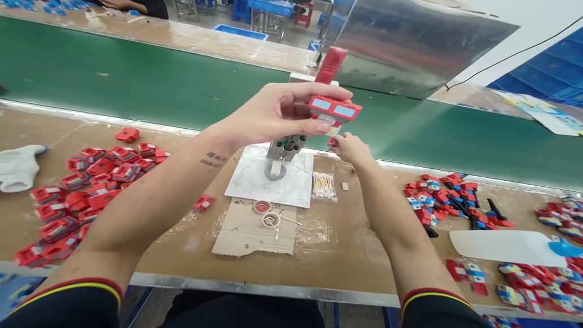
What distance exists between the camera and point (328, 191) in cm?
47.3

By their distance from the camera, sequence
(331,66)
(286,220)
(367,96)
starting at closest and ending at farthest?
(331,66) → (286,220) → (367,96)

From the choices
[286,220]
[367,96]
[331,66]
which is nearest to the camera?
[331,66]

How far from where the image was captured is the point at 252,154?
18.77 inches

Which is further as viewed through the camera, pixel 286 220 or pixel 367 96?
pixel 367 96

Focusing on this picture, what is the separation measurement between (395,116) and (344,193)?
998mm

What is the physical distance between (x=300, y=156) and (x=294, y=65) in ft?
2.42

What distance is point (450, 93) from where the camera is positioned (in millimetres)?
1187

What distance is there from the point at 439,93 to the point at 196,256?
1.58 metres

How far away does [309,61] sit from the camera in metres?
0.93

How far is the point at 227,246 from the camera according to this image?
362mm

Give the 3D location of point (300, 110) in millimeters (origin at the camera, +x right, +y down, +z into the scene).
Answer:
(11, -84, 203)

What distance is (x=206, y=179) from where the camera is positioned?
8.16 inches

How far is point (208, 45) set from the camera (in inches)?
31.31

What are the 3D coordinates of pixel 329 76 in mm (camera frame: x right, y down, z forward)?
(41, -124, 179)

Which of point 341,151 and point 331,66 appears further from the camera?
point 341,151

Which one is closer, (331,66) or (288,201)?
(331,66)

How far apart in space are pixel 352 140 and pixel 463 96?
1.40 m

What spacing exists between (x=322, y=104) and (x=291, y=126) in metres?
0.04

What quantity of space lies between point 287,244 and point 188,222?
8.51 inches

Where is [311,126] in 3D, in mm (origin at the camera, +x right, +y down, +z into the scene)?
(20, -49, 171)

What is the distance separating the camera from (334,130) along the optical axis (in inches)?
7.14

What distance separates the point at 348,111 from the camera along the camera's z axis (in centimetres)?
16.0
